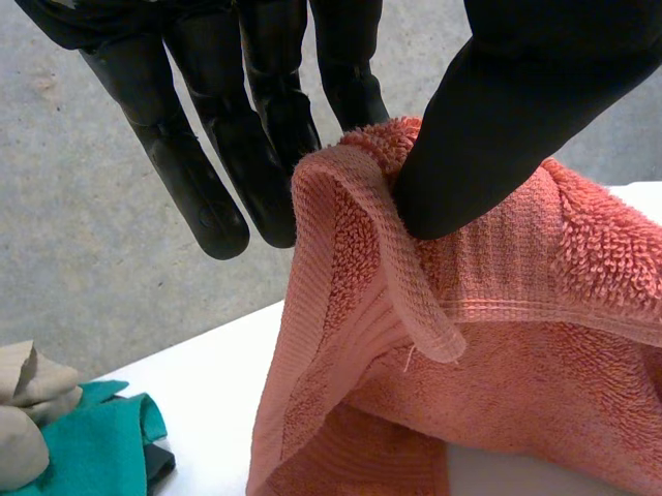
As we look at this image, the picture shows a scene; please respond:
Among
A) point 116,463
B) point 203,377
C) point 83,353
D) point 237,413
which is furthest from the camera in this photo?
point 83,353

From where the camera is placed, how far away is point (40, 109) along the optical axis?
534 millimetres

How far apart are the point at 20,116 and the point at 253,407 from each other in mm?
484

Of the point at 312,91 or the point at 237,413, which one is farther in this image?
the point at 312,91

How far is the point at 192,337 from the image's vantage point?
0.653 m

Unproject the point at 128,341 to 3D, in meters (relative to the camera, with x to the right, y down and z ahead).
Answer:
(-0.309, 0.137, 0.615)

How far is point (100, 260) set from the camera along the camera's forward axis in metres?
0.586

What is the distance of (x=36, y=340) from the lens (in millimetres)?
566

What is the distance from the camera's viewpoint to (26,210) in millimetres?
541

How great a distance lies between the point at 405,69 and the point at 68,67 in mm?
543

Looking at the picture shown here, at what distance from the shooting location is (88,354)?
595mm

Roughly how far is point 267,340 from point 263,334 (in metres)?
0.027

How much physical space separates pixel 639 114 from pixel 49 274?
1.353 metres

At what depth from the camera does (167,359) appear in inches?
23.48

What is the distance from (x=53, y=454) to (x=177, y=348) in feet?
1.112

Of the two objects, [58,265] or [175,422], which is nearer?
[175,422]

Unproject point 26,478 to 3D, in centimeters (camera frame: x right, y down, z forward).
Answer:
(-19.2, 14.3, 25.4)

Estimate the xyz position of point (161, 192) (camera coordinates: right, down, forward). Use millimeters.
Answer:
(-256, -89, 608)

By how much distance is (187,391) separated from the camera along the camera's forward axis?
0.480 meters

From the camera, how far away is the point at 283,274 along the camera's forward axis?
705 millimetres

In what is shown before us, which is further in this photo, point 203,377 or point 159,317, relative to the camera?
point 159,317

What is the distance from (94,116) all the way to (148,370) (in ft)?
1.197

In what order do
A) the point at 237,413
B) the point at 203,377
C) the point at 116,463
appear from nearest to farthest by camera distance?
the point at 116,463, the point at 237,413, the point at 203,377
